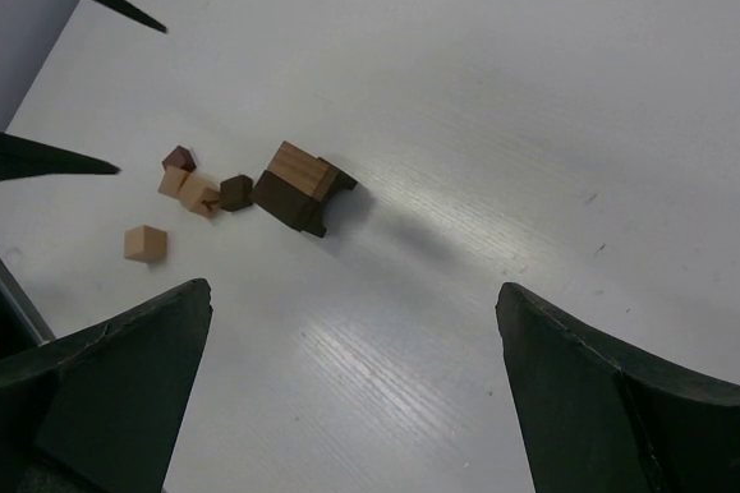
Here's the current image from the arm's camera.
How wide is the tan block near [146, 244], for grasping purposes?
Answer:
4.1 centimetres.
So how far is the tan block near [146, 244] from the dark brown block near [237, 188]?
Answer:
11.6 centimetres.
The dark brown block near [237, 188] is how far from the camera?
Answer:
48.7 centimetres.
